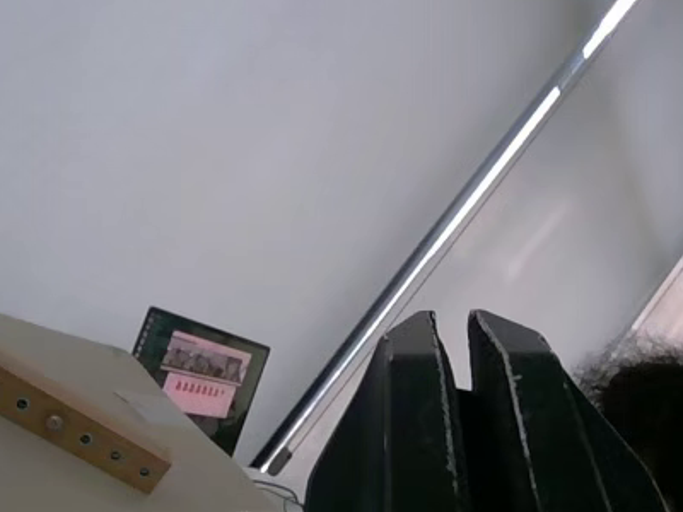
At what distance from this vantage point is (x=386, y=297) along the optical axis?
146.9 cm

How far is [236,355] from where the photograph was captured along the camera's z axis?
4.007 ft

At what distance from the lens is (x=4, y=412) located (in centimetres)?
52.1

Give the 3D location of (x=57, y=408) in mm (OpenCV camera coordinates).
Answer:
(-218, 118, 534)

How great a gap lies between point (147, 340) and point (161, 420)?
0.821 ft

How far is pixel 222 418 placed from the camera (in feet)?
3.93

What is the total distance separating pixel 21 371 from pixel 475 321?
518 mm

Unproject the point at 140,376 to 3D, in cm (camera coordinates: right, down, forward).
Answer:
(-24.3, 14.7, 83.9)

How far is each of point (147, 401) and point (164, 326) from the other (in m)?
0.26

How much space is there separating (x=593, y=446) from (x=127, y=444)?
21.60 inches

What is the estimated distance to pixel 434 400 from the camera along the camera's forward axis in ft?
0.23

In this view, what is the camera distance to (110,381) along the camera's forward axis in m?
0.75

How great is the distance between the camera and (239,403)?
125.2 cm

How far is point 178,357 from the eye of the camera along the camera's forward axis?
1.06 metres

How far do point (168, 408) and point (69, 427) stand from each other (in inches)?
10.37

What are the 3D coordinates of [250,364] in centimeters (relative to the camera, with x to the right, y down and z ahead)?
(-16.8, 20.2, 127.1)

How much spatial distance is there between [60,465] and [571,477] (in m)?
0.54

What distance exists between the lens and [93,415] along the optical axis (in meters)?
0.55
